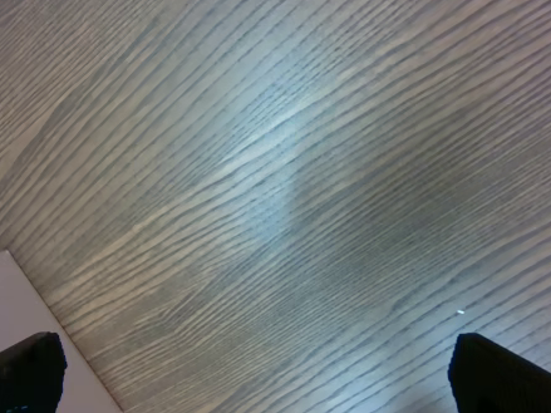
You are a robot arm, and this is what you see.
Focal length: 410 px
Work out how far the surface at x=281, y=137 is from the camera's viewpoint. No need to be exact. Reply in plain English.

About 311 millimetres from the camera.

Say the depth of the surface at x=536, y=270. No need to be exact. Reply in plain English.

Looks like 302 millimetres.

For this image, determine the depth of the surface at x=178, y=329. No need to be exact. Reply in plain English.

The surface at x=178, y=329 sits about 347 millimetres away.

Work out how far the surface at x=433, y=119 is from the camera's viewpoint. No need to be exact. Reply in plain English.

Looks like 295 millimetres.

Guess how far the surface at x=530, y=176 is from the lens. No need to be exact. Reply in plain English.

About 293 millimetres.

